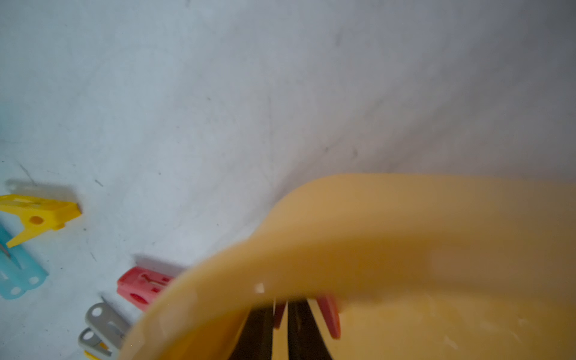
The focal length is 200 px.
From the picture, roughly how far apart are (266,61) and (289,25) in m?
0.013

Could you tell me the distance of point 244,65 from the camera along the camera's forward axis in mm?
76

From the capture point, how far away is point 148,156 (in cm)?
9.5

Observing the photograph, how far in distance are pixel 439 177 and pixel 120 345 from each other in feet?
0.638

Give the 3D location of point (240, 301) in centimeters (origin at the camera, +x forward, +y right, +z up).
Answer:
(8.4, -1.7, -4.7)

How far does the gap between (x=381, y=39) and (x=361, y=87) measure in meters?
0.014

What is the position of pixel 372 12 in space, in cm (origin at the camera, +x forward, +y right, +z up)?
(6.3, 2.9, 4.9)

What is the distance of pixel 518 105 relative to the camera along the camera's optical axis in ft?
0.204

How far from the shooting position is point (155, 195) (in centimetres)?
10.1

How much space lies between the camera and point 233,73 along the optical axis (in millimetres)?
77

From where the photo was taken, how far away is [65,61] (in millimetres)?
91

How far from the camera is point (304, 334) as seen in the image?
67 mm

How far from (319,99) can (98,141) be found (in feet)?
0.352

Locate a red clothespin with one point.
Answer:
(330, 318)

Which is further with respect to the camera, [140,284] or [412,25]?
[140,284]

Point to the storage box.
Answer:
[374, 224]

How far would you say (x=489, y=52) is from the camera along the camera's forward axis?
60mm

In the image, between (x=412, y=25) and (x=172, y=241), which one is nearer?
(x=412, y=25)

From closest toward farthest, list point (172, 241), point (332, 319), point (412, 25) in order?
point (412, 25)
point (332, 319)
point (172, 241)
